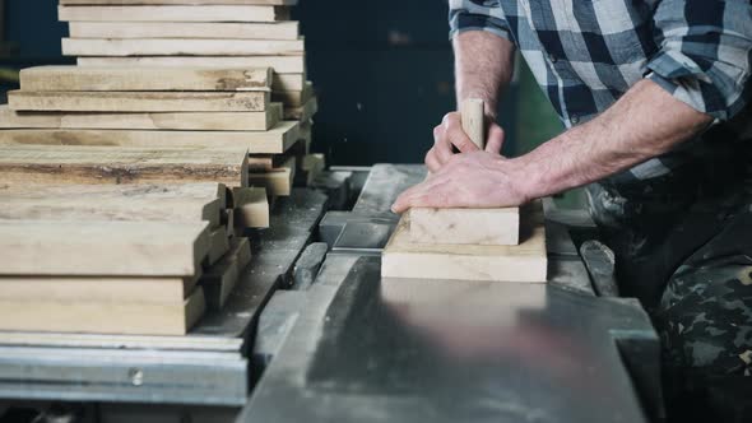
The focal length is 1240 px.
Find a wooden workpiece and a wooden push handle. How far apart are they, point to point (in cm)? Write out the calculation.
Wooden workpiece: at (140, 101), depth ≈ 171.9 cm
Wooden push handle: at (474, 120), depth ≈ 161.0 cm
Gap in the image plane ≈ 45.6 cm
Depth gap = 171.9 − 161.0 = 10.9 cm
Total distance = √(gap in the image plane² + depth gap²) = √(45.6² + 10.9²) = 46.9 cm
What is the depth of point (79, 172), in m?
1.523
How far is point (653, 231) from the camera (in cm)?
177.3
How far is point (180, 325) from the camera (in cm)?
129.1
